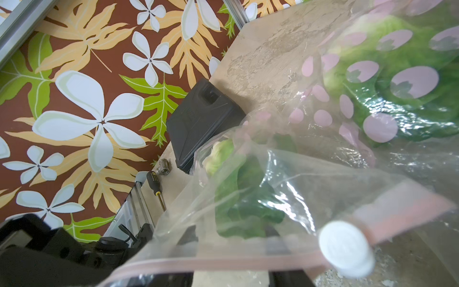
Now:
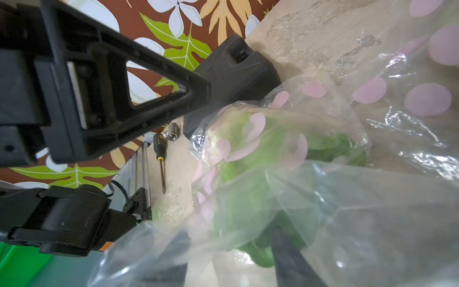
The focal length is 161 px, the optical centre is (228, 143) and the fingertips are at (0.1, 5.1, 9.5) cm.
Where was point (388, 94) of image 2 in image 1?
[306, 116]
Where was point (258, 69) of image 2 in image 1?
[227, 108]
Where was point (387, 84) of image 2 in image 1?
[304, 111]
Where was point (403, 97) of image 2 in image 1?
[313, 117]
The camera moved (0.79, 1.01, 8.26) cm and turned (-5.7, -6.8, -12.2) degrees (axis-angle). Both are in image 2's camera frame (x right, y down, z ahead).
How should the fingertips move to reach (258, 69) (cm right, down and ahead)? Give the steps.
In image 1: (227, 108)
Lens distortion: small
Corrected for the turn = (227, 108) rotated by (5.7, 6.8, 12.2) degrees = (256, 93)
Disparity in y = 93 − 69 = 24 px
Pixels from centre = 93 − 143 = -50 px
Depth = (focal length × move down − pixels from centre × move ahead) ÷ disparity = (161 × 1.01 − (-50) × 8.26) ÷ 24 = (162.61 − (-413)) ÷ 24 = 575.61 ÷ 24 = 24.0 cm
Right of the camera ≈ 4.5 cm
Down from the camera ≈ -10.3 cm
Offset = (right, down, depth) − fingertips = (4.5, -10.3, 24.0) − (0.1, 5.1, 9.5) = (4.4, -15.4, 14.5) cm
Would closing now pinch that exact spot? no
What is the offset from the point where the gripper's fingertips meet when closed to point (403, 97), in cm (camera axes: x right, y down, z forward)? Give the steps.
In image 1: (313, 117)
Lens distortion: small
Corrected for the turn = (313, 117) rotated by (5.7, 6.8, 12.2) degrees = (347, 120)
Disparity in x = 347 − 403 = -56 px
Pixels from centre = 347 − 228 = 119 px
Depth = (focal length × move right − pixels from centre × move ahead) ÷ disparity = (161 × 0.79 − 119 × 8.26) ÷ (-56) = (127.19 − 982.94) ÷ (-56) = -855.75 ÷ (-56) = 15.3 cm
Right of the camera ≈ 16.7 cm
Down from the camera ≈ -4.0 cm
Offset = (right, down, depth) − fingertips = (16.7, -4.0, 15.3) − (0.1, 5.1, 9.5) = (16.6, -9.1, 5.8) cm
Would closing now pinch that exact spot? no
